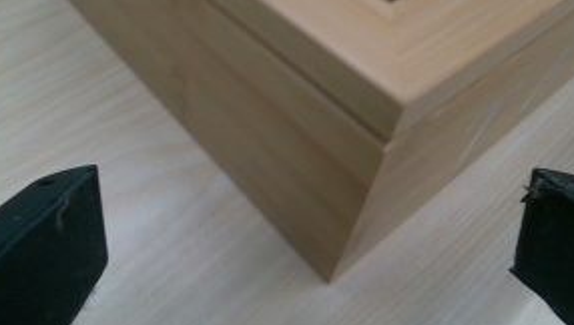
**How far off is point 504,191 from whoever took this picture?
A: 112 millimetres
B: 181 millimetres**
B

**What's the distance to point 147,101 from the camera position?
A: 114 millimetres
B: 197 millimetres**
B

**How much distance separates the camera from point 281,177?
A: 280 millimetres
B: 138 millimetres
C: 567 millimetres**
B

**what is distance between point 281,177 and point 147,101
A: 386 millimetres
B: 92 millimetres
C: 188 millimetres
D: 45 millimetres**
B

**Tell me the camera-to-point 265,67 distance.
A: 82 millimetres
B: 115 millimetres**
B

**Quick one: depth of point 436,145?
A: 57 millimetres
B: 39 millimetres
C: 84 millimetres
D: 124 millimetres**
D

